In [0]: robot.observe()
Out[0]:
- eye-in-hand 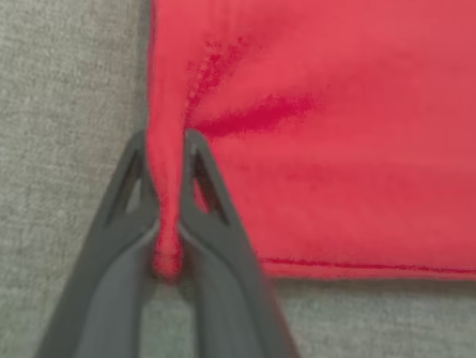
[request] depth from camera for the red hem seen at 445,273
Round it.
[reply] approximately 14cm
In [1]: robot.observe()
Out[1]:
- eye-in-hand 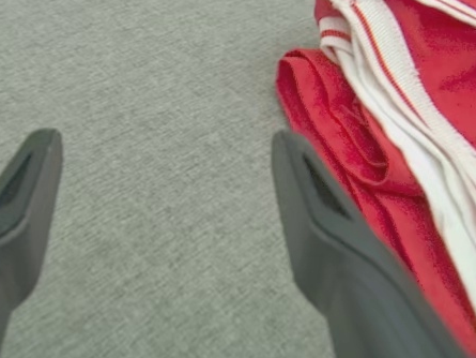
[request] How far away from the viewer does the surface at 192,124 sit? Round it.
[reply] approximately 18cm
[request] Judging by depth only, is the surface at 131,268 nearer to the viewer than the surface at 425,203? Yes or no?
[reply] yes
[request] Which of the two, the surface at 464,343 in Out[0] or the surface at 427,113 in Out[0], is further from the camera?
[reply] the surface at 427,113 in Out[0]
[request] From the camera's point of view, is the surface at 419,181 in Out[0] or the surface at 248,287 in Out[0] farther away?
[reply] the surface at 419,181 in Out[0]
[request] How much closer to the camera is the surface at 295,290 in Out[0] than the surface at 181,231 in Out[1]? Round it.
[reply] 3cm
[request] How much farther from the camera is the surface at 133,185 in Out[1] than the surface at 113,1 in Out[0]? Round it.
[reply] 2cm
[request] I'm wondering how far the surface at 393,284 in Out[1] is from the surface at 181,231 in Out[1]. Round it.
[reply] approximately 8cm
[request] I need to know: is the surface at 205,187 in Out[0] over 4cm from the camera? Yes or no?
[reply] yes
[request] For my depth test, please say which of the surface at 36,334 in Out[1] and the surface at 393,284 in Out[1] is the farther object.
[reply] the surface at 36,334 in Out[1]
